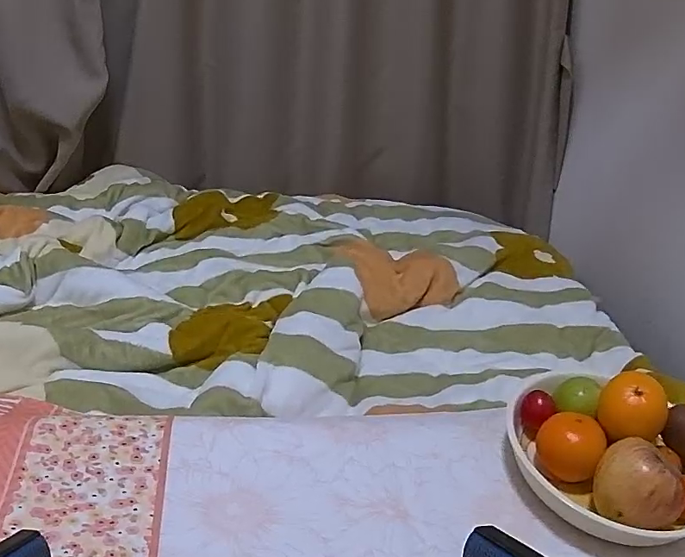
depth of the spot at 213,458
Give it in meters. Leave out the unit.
0.455

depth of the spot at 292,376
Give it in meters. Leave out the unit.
0.798

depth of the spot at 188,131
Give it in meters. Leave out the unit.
1.535

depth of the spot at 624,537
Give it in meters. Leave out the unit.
0.398

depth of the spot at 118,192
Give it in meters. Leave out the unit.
1.336

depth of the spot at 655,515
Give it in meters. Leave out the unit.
0.387

